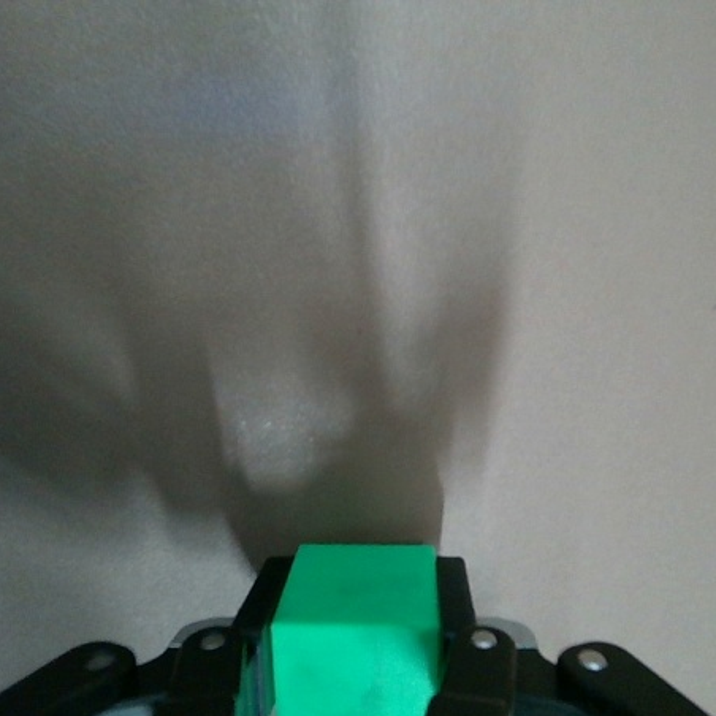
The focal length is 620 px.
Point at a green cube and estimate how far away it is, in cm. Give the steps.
Pixel: (354, 650)
Opposite edges: (271, 652), (439, 652)
Size in pixels = 439 - 271 = 168 px
Real size ≈ 3.4 cm
Distance from the camera = focal length · real size / size in pixels = 620 · 3.4 / 168 = 12.5 cm
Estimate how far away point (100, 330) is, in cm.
13.1
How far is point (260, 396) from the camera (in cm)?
14.3
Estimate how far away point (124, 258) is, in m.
0.127
